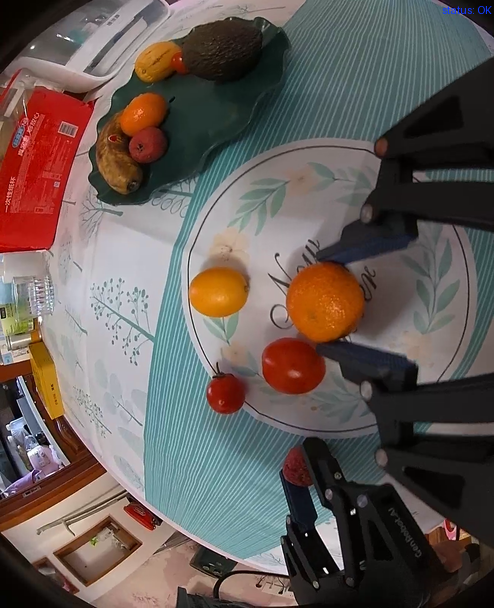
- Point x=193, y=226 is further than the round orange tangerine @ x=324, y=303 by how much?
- 6.0 cm.
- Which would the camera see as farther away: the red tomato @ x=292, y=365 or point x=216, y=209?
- Point x=216, y=209.
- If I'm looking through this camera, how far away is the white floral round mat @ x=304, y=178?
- 12.8 cm.
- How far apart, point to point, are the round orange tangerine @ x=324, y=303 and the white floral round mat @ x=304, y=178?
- 8.2 cm.
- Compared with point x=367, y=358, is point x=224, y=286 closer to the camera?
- No.
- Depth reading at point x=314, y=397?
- 14.3 cm.
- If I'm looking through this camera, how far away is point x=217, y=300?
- 13.1 cm.
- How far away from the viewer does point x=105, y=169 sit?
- 14.1 cm.
